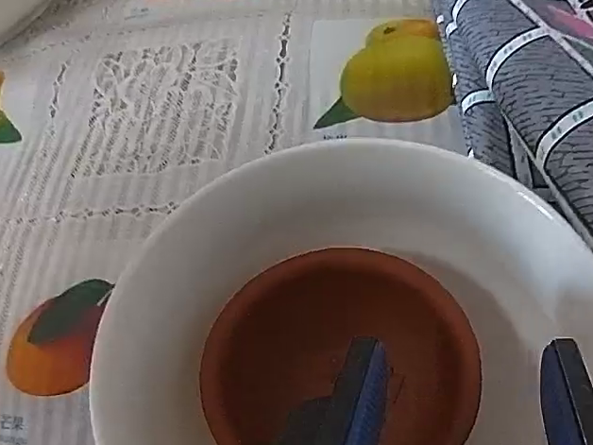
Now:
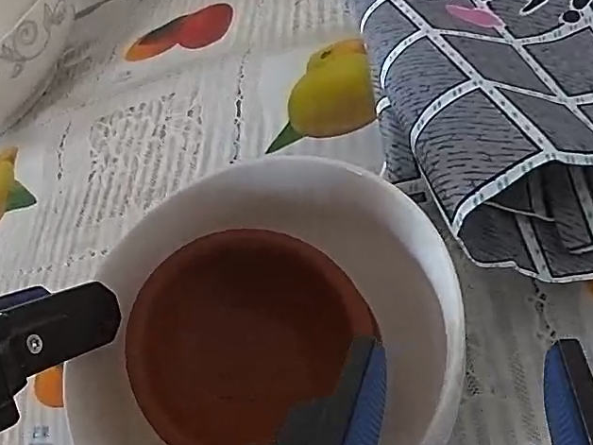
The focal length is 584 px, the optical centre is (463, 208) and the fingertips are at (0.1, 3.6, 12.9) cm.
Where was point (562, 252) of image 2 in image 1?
out of view
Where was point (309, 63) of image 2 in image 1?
[368, 37]
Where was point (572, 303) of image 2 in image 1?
out of view
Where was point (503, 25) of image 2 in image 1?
out of view
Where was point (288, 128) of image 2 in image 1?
[340, 105]
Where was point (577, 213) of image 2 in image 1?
out of view
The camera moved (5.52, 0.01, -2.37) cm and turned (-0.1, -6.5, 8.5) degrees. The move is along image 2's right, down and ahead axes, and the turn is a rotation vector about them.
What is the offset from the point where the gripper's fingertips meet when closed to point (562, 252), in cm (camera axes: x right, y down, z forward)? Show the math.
Same point in image 1: out of view, so can't triangulate
Depth ~ 19.0 cm
Right of the camera = (x - centre x) * depth / focal length = (562 - 463) * 19.0 / 584 = 3.2 cm
Down from the camera = (y - centre y) * depth / focal length = (252 - 208) * 19.0 / 584 = 1.4 cm
From the fingertips = (right, down, depth) - fingertips = (3.2, 1.4, 19.0) - (0.1, 3.6, 12.9) = (3.1, -2.2, 6.1) cm
Is that point where the fingertips would close? no
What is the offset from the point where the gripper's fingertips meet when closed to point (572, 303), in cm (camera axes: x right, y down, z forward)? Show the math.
Same point in image 1: out of view, so can't triangulate
Depth ~ 19.8 cm
Right of the camera = (x - centre x) * depth / focal length = (572 - 463) * 19.8 / 584 = 3.7 cm
Down from the camera = (y - centre y) * depth / focal length = (303 - 208) * 19.8 / 584 = 3.2 cm
From the fingertips = (right, down, depth) - fingertips = (3.7, 3.2, 19.8) - (0.1, 3.6, 12.9) = (3.6, -0.4, 6.9) cm
Is that point where the fingertips would close? no
